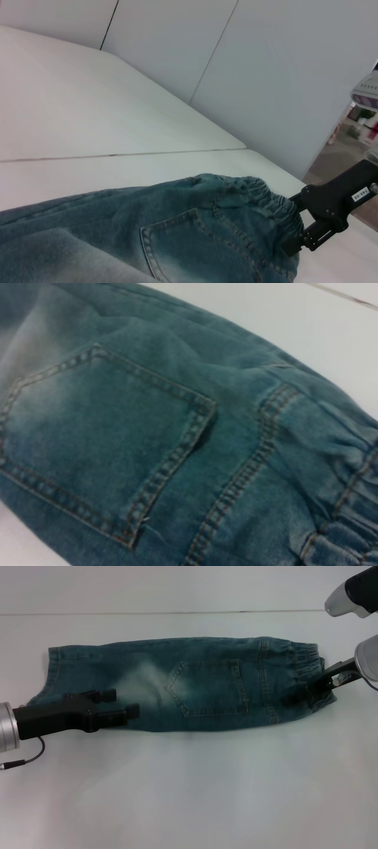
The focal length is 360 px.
How far back from the lens is the pale wall at pixel <265, 70>?
A) 92.7 cm
B) 130.0 cm
A
What depth does the camera see the point at <210, 37> at?
A) 308.5 cm
B) 101.0 cm
C) 212.6 cm
D) 146.5 cm
B
How far away does the gathered waistband at pixel <265, 196> sit from the point where this was shot?
A) 92.6 cm
B) 175.4 cm
C) 48.9 cm
D) 332.1 cm
C
Distance, the gathered waistband at pixel <265, 196> to the pale wall at pixel <265, 70>?
A) 226.0 cm
B) 108.2 cm
C) 51.8 cm
C
Find the distance between the point at <348, 49> and the camera.
A) 81.8 cm
B) 162.5 cm
C) 41.2 cm
A
